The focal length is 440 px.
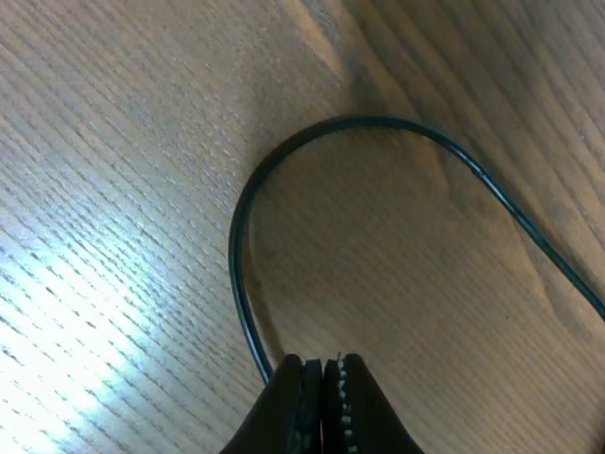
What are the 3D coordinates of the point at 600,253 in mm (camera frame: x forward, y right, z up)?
(193, 138, -12)

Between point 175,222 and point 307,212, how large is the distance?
0.160 ft

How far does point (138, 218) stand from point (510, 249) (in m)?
0.152

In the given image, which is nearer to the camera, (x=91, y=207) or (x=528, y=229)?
(x=91, y=207)

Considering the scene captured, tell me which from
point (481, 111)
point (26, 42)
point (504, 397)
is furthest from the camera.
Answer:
point (504, 397)

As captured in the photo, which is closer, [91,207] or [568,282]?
[91,207]

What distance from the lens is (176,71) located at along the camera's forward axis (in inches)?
6.03

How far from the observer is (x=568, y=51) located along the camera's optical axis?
0.177 metres

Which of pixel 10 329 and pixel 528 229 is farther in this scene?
pixel 528 229

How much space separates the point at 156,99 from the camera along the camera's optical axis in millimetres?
153

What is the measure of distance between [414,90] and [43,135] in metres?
0.134

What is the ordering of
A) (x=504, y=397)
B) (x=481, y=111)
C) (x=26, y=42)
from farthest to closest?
(x=504, y=397) > (x=481, y=111) > (x=26, y=42)

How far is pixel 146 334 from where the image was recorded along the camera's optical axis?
0.163 metres

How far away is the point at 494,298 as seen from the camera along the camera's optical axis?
18.7 cm

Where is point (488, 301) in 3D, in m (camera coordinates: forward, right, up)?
(0.186, 0.082, -0.033)

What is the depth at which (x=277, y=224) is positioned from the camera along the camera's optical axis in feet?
0.546

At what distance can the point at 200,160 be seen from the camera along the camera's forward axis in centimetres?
15.9

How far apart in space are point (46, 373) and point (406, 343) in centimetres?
13.8

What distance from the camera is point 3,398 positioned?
158mm

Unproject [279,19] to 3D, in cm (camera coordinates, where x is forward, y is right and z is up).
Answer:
(15.7, -0.8, 7.5)

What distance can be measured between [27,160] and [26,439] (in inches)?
3.97

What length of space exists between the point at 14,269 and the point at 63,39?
0.079 metres

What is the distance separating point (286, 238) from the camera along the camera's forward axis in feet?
0.550
